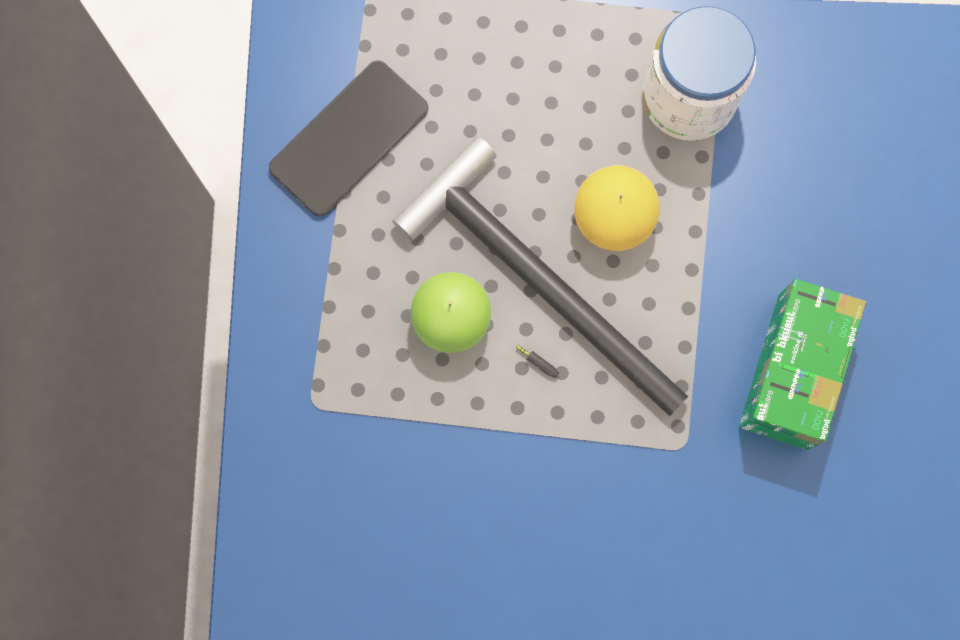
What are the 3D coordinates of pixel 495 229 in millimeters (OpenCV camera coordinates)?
(14, -81, 1298)

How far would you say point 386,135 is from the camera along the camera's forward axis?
4.373 ft

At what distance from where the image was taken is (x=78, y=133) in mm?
1465

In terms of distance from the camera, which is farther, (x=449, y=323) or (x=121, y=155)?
(x=121, y=155)

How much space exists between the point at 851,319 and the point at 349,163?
471 millimetres

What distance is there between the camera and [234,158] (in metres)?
2.204

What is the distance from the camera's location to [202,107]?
2220 millimetres

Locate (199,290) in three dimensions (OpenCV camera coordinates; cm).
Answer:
(-40.8, -4.3, 209.7)

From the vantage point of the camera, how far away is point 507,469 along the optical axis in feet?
4.215

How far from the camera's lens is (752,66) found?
123.2cm

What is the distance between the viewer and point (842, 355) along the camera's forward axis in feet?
4.040

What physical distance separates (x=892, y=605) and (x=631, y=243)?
1.281 ft

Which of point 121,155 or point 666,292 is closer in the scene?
point 666,292

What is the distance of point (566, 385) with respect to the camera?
4.254 ft

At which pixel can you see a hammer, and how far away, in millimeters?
[530,268], 1291 millimeters

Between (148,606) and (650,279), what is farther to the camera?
(148,606)

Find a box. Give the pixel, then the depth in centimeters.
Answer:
(802, 365), 123.0 centimeters

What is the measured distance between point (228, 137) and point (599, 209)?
1085mm

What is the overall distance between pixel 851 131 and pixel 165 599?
111.8 cm
